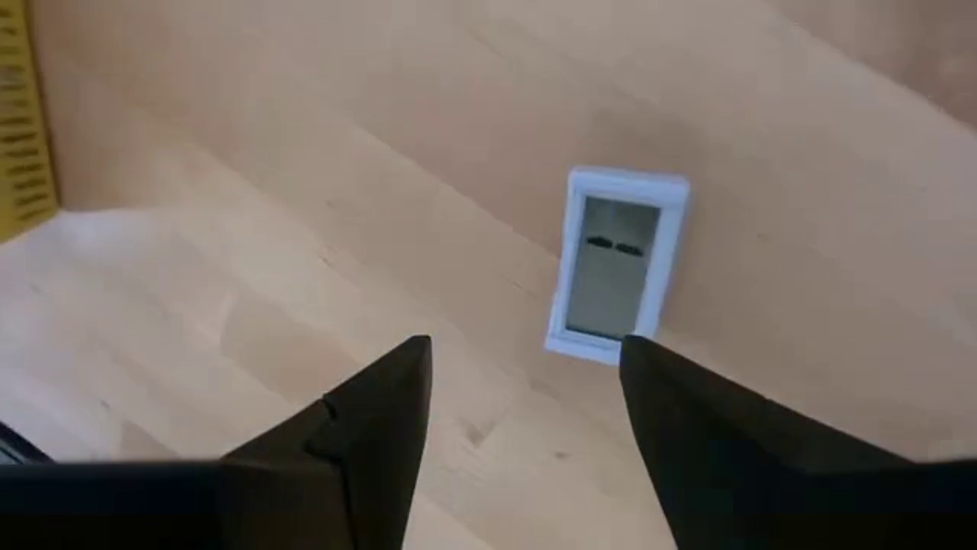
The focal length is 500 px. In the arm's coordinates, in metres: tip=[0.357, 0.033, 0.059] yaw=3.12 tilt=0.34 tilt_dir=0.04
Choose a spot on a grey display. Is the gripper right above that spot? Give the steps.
Grey display: at (620, 263)
Going straight down, the gripper lands at: (580, 264)
Error right in the image ≈ 0.012 m
Error up in the image ≈ 0.002 m
Image right, in the arm's axes = (cos(yaw), sin(yaw)) = (cos(3.12), sin(3.12)) = (-1.000, 0.022)
Image up, in the arm's axes = (-sin(yaw), cos(yaw)) = (-0.022, -1.000)
Move = error right * image right + error up * image up = 0.012 * (-1.000, 0.022) + 0.002 * (-0.022, -1.000) = (-0.012, -0.002) m
New position = tip + move = (0.357, 0.033) + (-0.012, -0.002) = (0.345, 0.031) m
Length of the move = sqrt((-0.012)^2 + (-0.002)^2) = 0.012 m
Lined up (within 0.02 m)? 0.012 < 0.02, so yes
